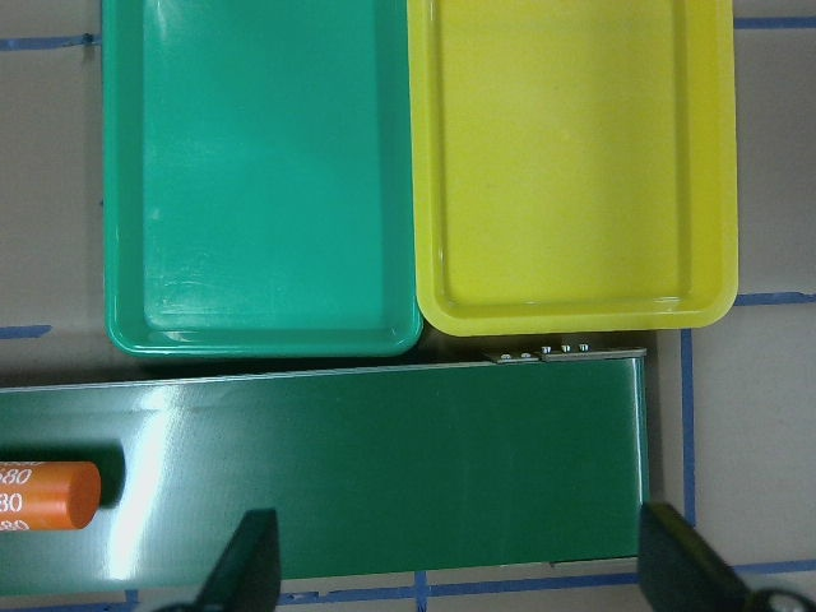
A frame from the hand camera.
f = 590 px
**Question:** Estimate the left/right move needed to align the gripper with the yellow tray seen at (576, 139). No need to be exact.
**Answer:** 0.13 m right, roughly.

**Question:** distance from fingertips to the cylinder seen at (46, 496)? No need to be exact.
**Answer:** The gap is 0.36 m.

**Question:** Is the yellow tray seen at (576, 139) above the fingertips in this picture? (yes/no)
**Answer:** Yes.

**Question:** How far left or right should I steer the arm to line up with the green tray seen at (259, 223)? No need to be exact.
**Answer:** About 0.14 m left, I think.

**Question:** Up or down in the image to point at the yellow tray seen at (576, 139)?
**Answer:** The gripper should go up.

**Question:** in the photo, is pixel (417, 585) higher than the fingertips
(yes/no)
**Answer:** No.

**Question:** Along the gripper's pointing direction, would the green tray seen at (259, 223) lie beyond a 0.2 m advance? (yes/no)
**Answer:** Yes

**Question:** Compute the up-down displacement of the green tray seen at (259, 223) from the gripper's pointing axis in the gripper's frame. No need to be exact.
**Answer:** That's 0.10 m up, gripper frame.

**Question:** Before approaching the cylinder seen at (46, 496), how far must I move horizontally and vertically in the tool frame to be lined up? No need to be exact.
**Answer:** You'd move 0.26 m left and 0.09 m down.

